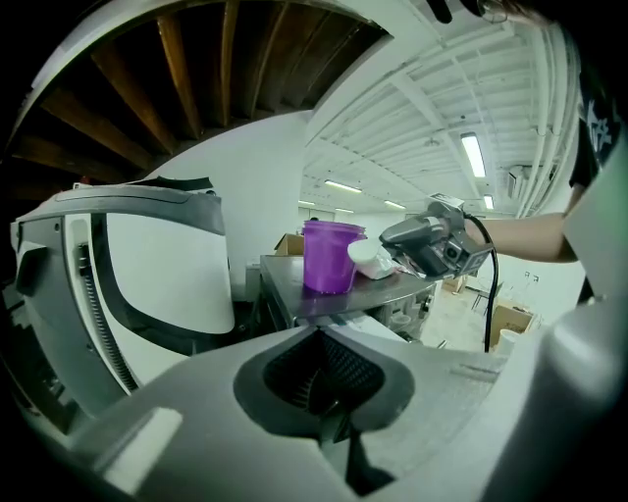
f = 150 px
Measured from the camera, the surface at (187, 312) is 26.2 cm away.
Relative to the camera, the surface at (378, 200) is deeper than the surface at (295, 290) by 453.7 cm.
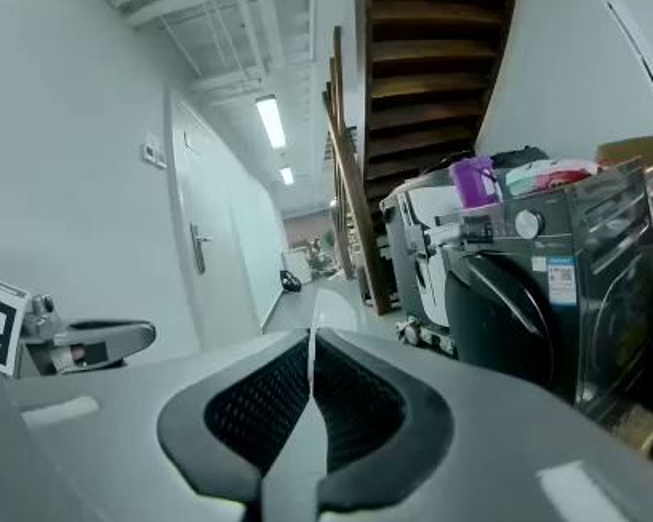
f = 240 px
Measured from the camera, the surface at (162, 47) is 106.7 cm away.
Relative to the camera, the surface at (388, 289) is deeper than the surface at (112, 212) by 155.6 cm.
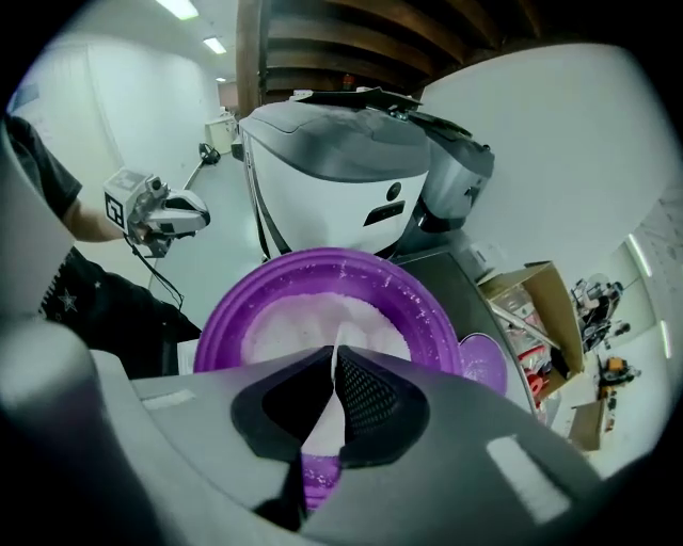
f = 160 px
Measured from the camera, the surface at (460, 328) is 26.9 cm away.
Relative to the camera, the surface at (384, 249) is deeper than the surface at (263, 202) by 15.8 cm.
